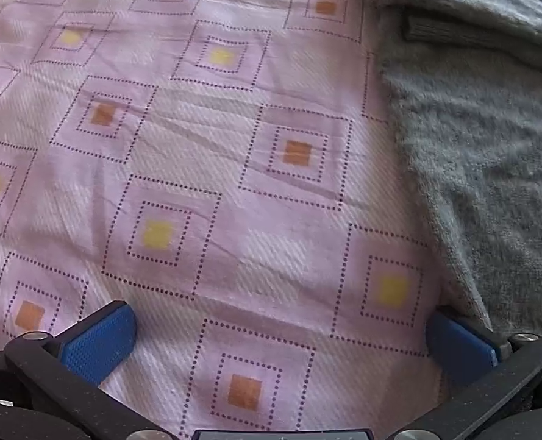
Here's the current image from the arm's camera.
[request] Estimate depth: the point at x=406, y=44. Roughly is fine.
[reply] Approximately 17 cm.
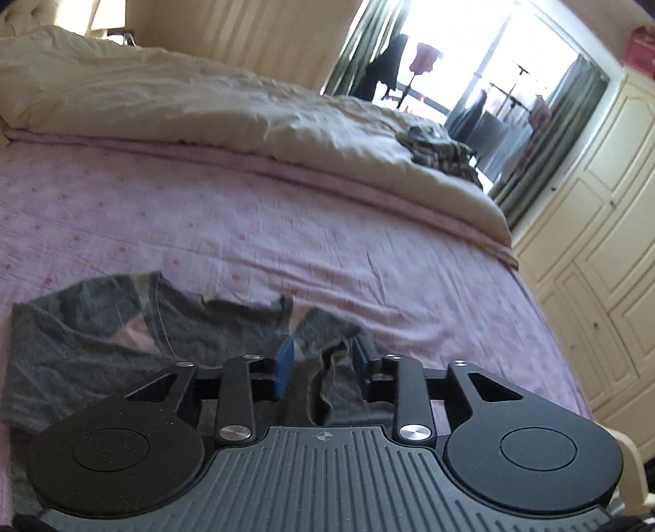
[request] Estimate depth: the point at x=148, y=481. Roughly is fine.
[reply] Approximately 4 cm.
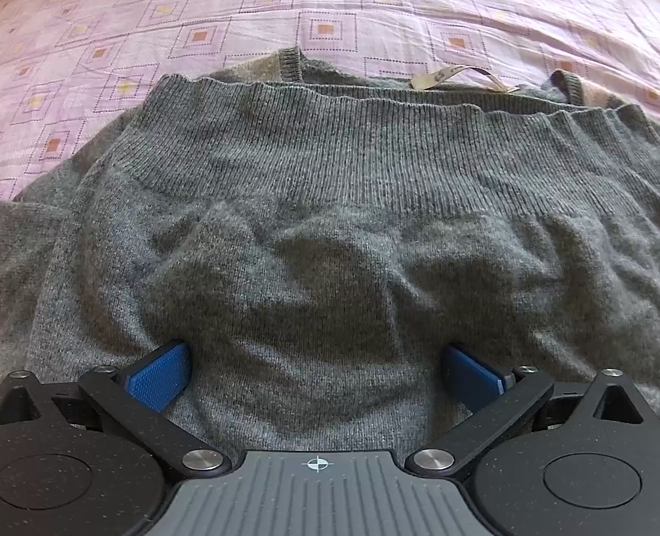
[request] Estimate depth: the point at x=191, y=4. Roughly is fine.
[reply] Approximately 22 cm.
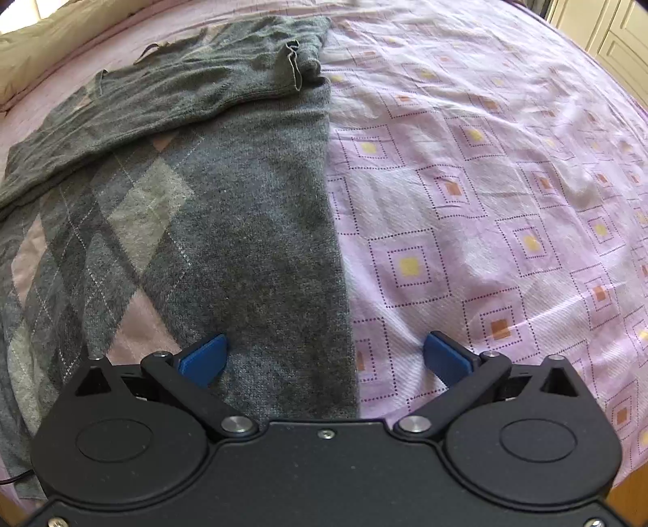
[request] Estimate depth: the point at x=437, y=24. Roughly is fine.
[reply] Approximately 27 cm.
